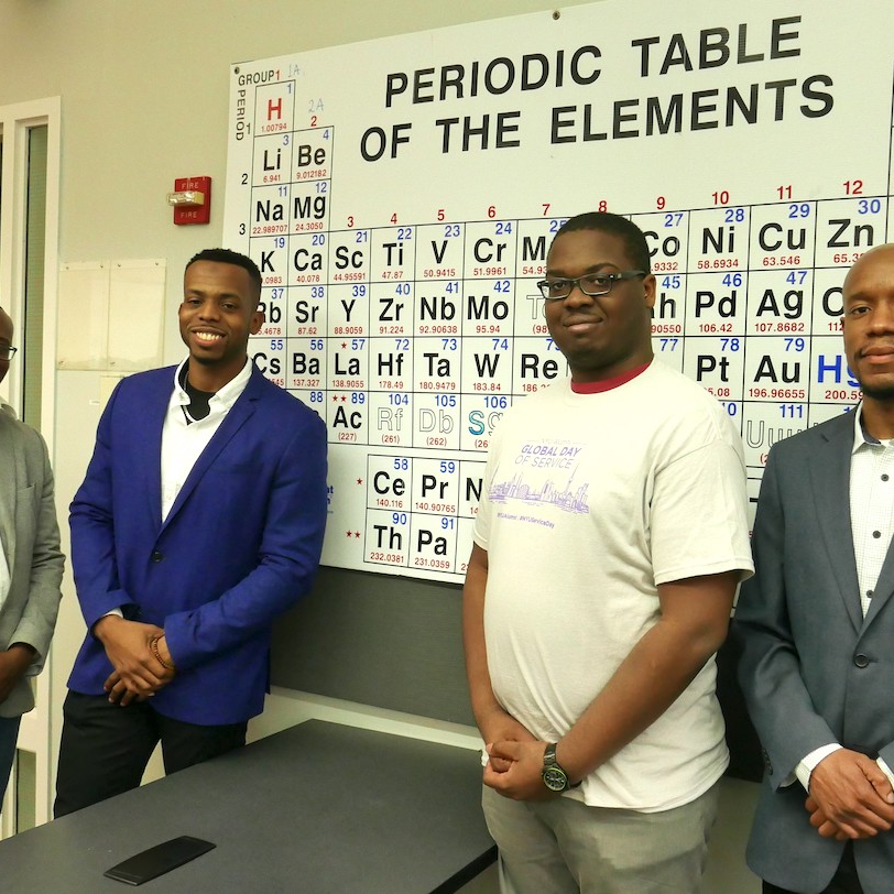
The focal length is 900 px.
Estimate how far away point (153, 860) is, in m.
1.476
